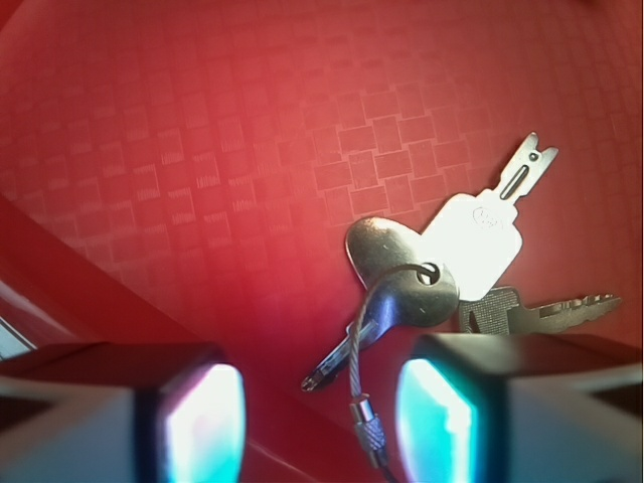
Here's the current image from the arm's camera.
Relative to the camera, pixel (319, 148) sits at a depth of 9.3 cm.
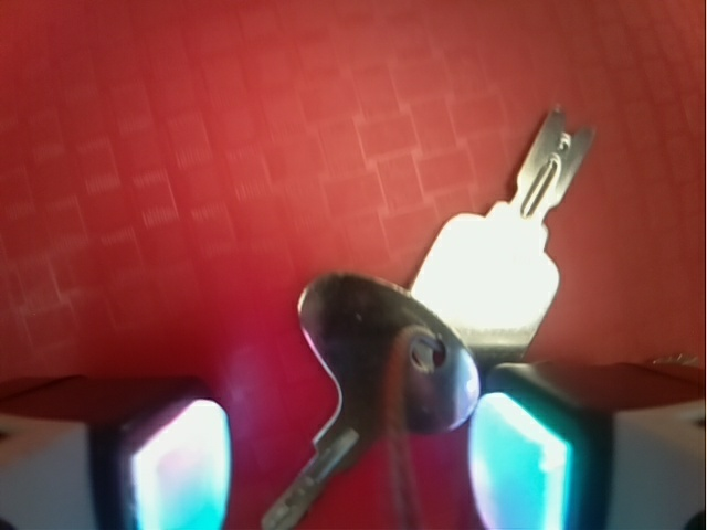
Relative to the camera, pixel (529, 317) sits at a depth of 6.9 cm.
